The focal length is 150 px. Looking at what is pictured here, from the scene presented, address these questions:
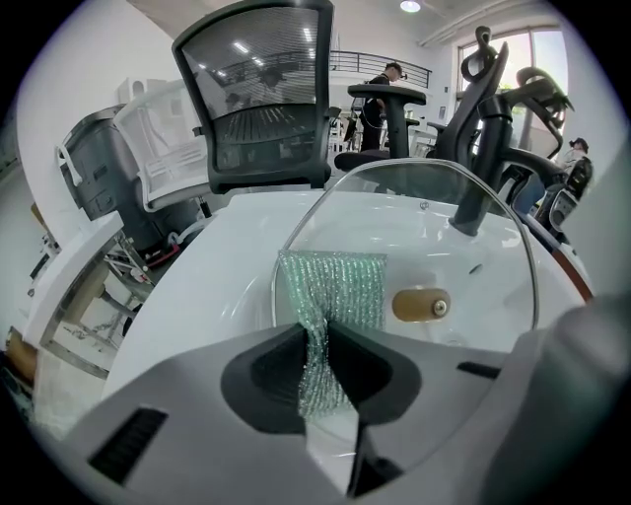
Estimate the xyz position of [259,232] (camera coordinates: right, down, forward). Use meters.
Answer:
(-0.059, -0.021, 0.153)

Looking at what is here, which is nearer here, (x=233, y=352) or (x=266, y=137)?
(x=233, y=352)

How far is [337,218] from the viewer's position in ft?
0.548

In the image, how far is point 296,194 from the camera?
0.675ft

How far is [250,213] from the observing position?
179 millimetres

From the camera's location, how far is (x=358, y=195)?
0.662 ft

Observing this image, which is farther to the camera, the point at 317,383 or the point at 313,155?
the point at 313,155

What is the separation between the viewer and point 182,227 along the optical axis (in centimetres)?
84.6

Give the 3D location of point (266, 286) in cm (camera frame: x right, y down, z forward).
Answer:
(-3.8, 2.7, 11.1)

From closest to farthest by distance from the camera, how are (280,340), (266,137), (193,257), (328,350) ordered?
(280,340) → (328,350) → (193,257) → (266,137)

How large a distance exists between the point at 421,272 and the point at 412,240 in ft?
0.123

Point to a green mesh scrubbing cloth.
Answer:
[335,287]

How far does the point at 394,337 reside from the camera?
0.075 metres

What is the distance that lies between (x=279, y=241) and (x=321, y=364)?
0.114m

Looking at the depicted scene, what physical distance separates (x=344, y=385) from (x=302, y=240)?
0.416 ft

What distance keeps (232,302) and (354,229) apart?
0.133 meters

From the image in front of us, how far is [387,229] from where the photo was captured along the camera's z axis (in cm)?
15.5

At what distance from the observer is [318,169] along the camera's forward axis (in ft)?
1.504
